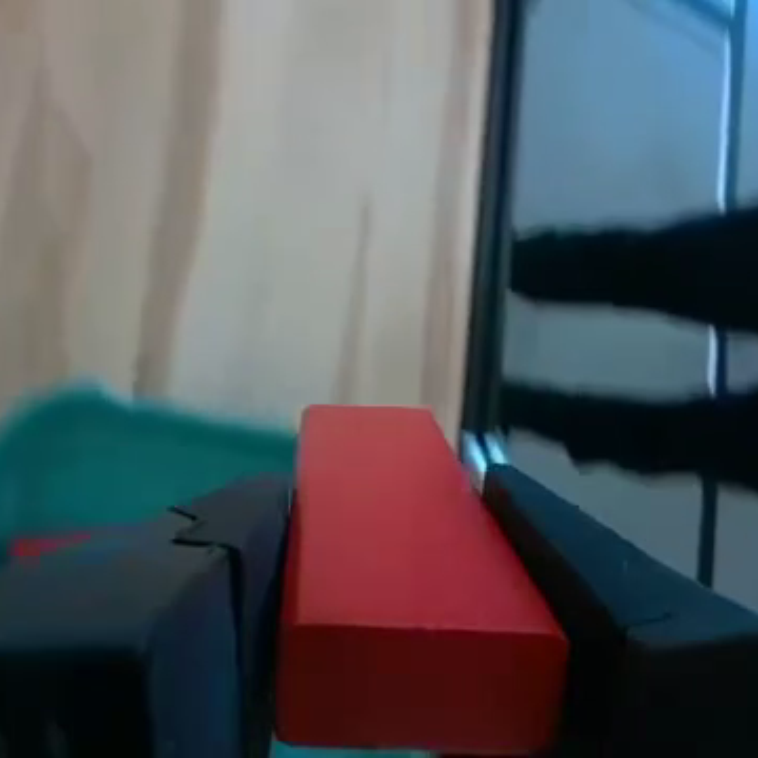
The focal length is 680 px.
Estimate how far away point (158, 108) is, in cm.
24.5
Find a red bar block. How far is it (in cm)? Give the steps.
Pixel: (403, 569)
Endpoints: (286, 572), (534, 585)
Size in the image = sqrt((534 - 286)^2 + (585 - 572)^2) = 248 px
Physical size ≈ 2.9 cm
Depth = focal length * physical size / size in the image = 680 * 2.9 / 248 = 8.0 cm
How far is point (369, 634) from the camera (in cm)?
6.6
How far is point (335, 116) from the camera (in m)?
0.280
